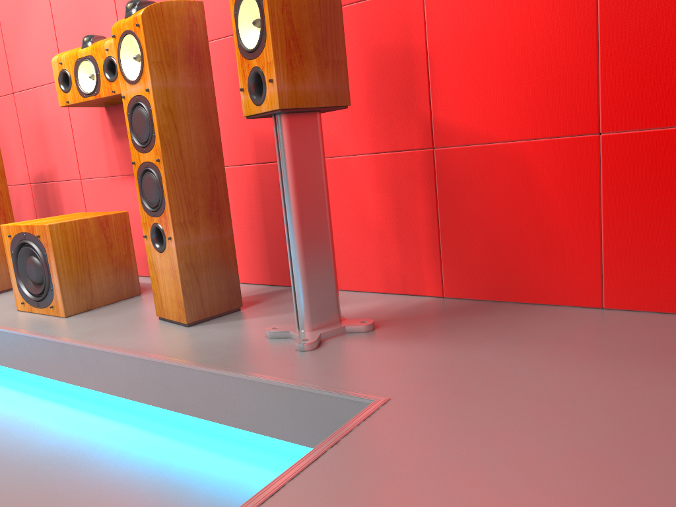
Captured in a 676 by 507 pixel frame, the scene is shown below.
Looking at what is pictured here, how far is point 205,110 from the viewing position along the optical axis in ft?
6.33

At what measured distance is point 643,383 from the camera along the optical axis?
1.20m

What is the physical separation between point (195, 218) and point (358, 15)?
2.84ft

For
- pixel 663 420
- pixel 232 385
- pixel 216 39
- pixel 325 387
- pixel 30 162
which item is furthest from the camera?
pixel 30 162

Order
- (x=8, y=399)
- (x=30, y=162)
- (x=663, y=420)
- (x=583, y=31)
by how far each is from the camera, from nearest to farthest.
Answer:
(x=663, y=420) → (x=583, y=31) → (x=8, y=399) → (x=30, y=162)

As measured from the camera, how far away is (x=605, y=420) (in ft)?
3.49

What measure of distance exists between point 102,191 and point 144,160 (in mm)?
1176

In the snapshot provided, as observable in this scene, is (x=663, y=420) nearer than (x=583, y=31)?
Yes

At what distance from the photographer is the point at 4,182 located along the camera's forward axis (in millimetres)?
2849

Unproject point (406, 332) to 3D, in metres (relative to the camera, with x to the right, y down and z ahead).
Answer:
(0.19, 0.22, 1.66)

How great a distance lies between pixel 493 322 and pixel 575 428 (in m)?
0.64

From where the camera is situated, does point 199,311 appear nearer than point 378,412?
No

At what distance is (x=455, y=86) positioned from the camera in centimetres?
181

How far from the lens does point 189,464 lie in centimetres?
155

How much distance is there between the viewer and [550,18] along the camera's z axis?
5.32 ft

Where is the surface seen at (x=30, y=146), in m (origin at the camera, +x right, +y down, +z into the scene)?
(-1.71, -0.59, 3.25)

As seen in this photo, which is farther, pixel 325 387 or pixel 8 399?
pixel 8 399

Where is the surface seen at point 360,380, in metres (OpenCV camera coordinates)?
(0.05, 0.29, 1.35)

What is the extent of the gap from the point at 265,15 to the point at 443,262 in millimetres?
960

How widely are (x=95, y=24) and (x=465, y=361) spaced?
92.7 inches

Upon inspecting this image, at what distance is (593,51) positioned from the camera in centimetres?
158

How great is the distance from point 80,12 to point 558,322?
2530mm

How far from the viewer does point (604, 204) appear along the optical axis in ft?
5.38
